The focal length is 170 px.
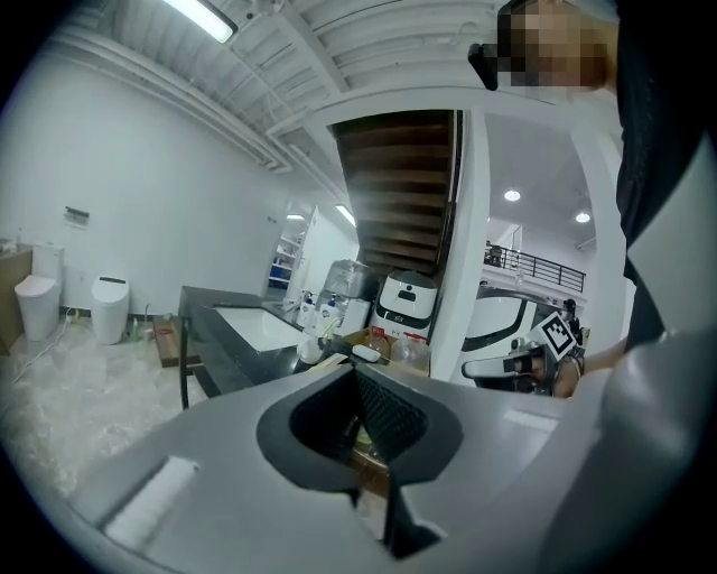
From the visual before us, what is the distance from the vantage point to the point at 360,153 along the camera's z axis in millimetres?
1756

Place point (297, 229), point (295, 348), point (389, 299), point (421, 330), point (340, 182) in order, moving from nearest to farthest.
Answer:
point (295, 348)
point (421, 330)
point (389, 299)
point (340, 182)
point (297, 229)

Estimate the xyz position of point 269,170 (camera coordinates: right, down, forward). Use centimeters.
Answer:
(-146.1, -191.2, 233.6)

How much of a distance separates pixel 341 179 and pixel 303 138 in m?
0.989

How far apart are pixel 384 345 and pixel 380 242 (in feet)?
6.326

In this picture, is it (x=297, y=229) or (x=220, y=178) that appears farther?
(x=297, y=229)

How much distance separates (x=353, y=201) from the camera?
2279mm

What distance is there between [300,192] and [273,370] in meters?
3.534

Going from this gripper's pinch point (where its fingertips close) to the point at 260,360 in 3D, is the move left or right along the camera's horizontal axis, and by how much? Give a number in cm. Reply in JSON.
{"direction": "left", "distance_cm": 27.1}

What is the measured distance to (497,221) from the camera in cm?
319.2

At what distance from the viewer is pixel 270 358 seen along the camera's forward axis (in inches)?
17.09

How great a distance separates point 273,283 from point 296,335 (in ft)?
11.462

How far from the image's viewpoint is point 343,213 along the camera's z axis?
3.576 m

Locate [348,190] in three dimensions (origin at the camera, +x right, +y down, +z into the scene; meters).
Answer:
(-0.106, -1.296, 2.129)

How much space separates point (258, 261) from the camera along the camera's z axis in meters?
2.693

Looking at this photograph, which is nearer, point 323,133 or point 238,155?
point 323,133

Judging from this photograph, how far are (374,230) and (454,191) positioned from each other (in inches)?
50.70

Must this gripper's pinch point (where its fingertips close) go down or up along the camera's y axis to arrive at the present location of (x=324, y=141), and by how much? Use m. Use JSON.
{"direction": "up", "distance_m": 1.798}

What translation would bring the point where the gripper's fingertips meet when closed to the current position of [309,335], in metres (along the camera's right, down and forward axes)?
(-0.143, 0.093, 0.357)

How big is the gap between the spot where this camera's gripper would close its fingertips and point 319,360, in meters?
0.444

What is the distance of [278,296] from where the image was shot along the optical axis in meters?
3.646

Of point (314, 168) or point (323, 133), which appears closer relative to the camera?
point (323, 133)

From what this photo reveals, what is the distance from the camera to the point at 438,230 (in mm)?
2114

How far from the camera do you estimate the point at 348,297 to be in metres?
1.947

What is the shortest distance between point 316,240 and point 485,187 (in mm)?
3332

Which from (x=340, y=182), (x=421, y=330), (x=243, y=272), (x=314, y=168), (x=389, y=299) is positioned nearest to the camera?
(x=421, y=330)

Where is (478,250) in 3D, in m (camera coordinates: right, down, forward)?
(0.651, -0.183, 0.779)
